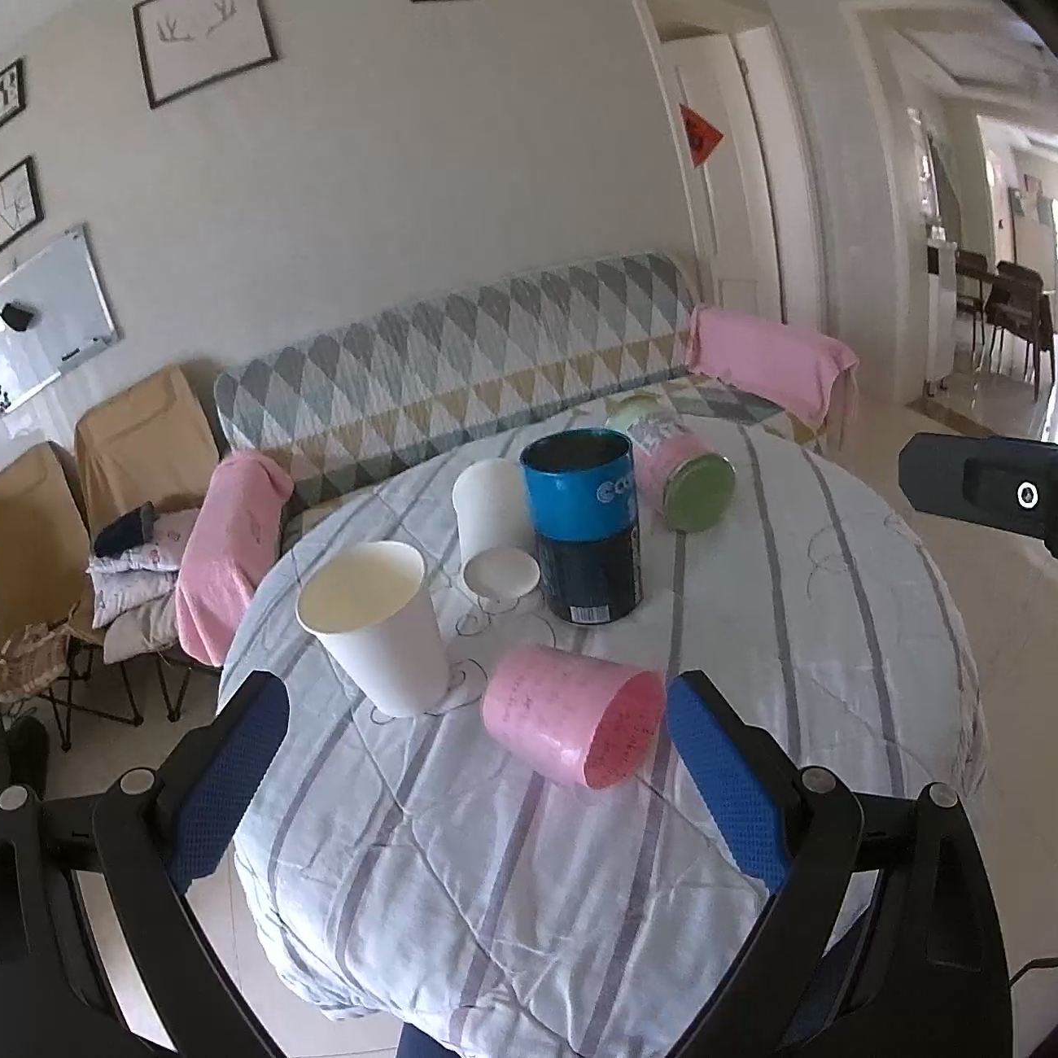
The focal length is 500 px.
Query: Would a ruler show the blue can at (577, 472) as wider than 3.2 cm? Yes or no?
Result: yes
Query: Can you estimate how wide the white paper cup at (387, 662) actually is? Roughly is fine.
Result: The white paper cup at (387, 662): about 6 cm.
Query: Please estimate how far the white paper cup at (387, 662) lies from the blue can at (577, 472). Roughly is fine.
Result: It comes to 14 cm.
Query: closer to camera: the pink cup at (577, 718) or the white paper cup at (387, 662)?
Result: The pink cup is nearer the lens.
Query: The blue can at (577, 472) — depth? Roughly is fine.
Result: Maybe 25 cm.
